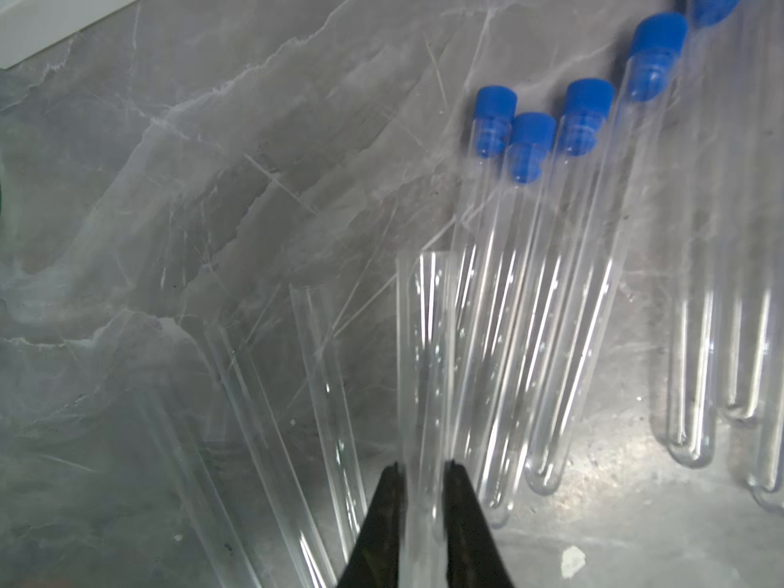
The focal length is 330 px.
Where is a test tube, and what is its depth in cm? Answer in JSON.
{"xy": [659, 31], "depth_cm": 10.5}
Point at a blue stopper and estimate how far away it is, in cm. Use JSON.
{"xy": [532, 125], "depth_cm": 12.0}
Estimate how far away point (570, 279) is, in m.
0.126
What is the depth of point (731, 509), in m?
0.115
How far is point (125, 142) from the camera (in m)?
0.185
